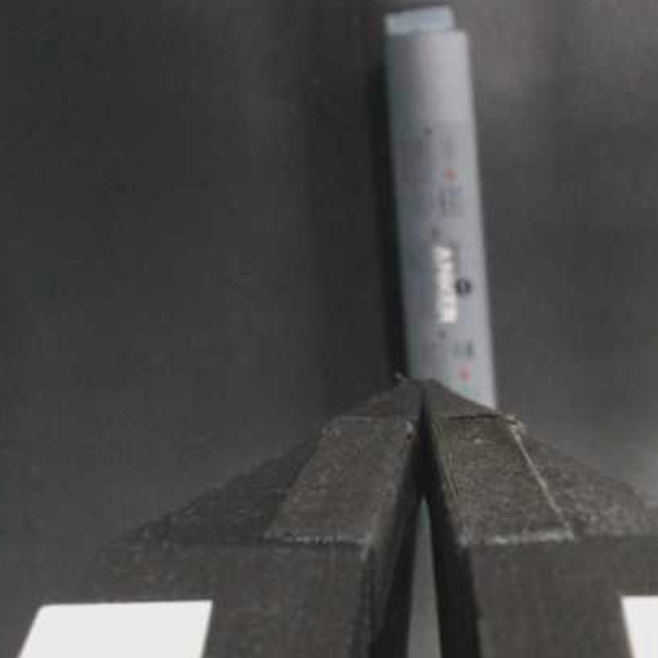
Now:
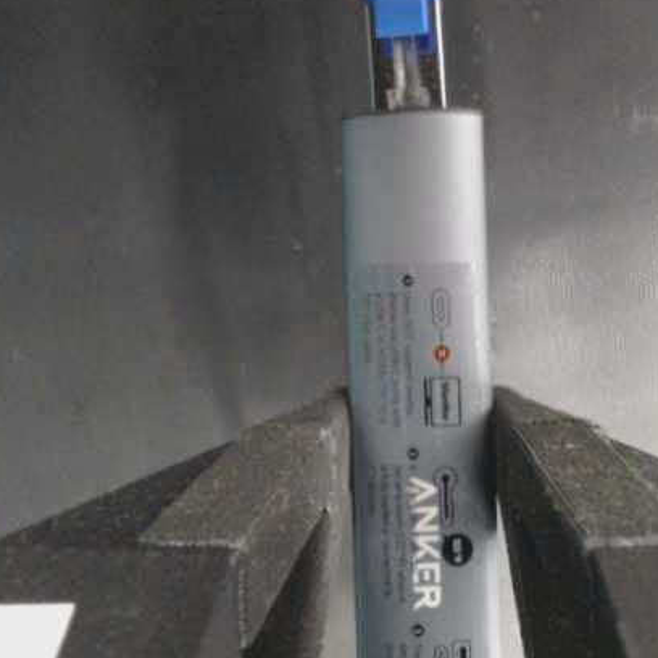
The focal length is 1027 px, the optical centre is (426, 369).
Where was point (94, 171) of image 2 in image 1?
out of view
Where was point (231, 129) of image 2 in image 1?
out of view
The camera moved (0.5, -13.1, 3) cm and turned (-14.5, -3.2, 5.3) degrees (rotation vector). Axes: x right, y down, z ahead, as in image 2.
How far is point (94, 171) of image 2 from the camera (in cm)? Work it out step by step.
In image 1: out of view, so can't triangulate
Depth by eye: about 21.4 cm
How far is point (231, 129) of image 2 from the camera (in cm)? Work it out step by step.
In image 1: out of view, so can't triangulate
Depth by eye: about 21.2 cm
